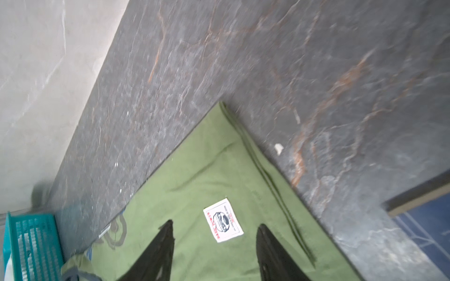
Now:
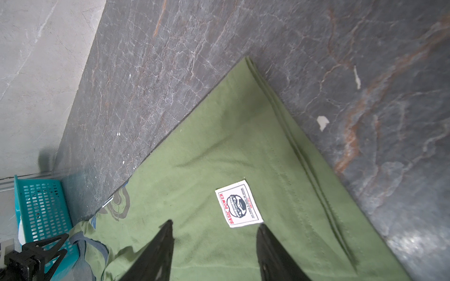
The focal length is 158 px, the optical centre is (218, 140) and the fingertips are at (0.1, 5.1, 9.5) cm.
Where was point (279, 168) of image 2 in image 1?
[251, 186]
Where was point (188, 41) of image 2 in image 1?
[177, 87]
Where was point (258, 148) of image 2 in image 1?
[234, 171]
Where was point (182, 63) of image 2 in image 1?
[172, 103]
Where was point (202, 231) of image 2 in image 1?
[194, 249]
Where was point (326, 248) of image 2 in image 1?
[291, 249]
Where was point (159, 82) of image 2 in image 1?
[153, 118]
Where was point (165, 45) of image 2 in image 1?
[158, 89]
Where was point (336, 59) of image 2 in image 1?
[282, 103]
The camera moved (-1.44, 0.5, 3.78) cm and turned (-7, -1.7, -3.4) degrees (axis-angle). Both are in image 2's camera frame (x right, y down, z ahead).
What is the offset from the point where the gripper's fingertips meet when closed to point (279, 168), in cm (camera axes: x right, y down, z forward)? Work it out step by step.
In image 1: (251, 186)
Lens distortion: small
Corrected for the turn = (251, 186) rotated by (7, 1.7, 3.4) degrees = (253, 168)
Shift in x = 253 - 279 = -26 px
Pixels from centre = 253 - 218 = 35 px
Depth = (focal length × move right - pixels from centre × move ahead) / shift = (158 × (-1.44) - 35 × 3.78) / (-26) = (-227.52 - 132.3) / (-26) = -359.82 / (-26) = 13.8 cm
Right of the camera ≈ 5.4 cm
Down from the camera ≈ 2.2 cm
From the fingertips = (right, down, depth) - fingertips = (5.4, 2.2, 13.8) - (0.1, 5.1, 9.5) = (5.3, -2.9, 4.3) cm
Between the fingers? no
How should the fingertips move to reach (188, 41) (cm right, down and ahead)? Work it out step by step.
In image 1: (177, 87)
Lens distortion: small, but non-square pixels can throw off triangulation
Estimated depth ≈ 19.5 cm
Right of the camera ≈ -3.6 cm
Down from the camera ≈ -11.4 cm
From the fingertips = (right, down, depth) - fingertips = (-3.6, -11.4, 19.5) - (0.1, 5.1, 9.5) = (-3.7, -16.5, 10.0) cm
Between the fingers? no
